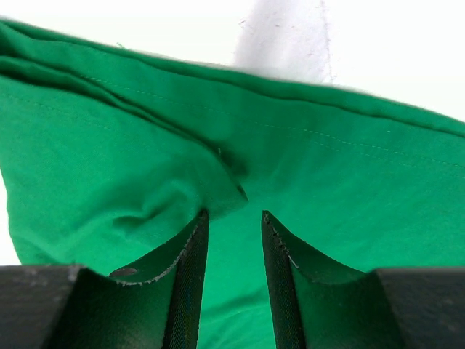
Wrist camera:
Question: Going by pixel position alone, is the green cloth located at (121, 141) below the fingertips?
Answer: No.

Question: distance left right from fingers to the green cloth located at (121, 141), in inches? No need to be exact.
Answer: 2 in to the left.

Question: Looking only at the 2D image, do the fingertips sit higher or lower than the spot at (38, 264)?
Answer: Higher.

